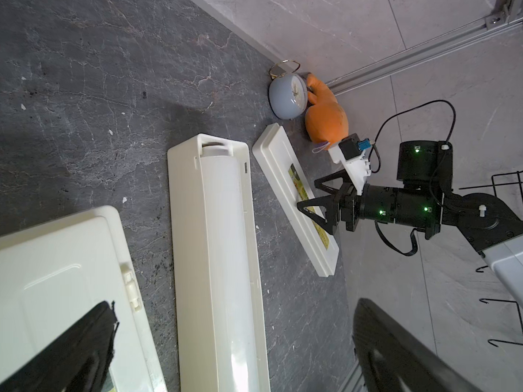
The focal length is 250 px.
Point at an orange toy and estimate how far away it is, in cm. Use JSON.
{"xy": [326, 117], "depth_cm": 58.8}
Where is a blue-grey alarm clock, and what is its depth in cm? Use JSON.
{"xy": [287, 88], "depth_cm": 49.3}
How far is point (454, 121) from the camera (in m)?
0.588
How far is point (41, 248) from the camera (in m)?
0.134
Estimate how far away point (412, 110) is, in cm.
65.7
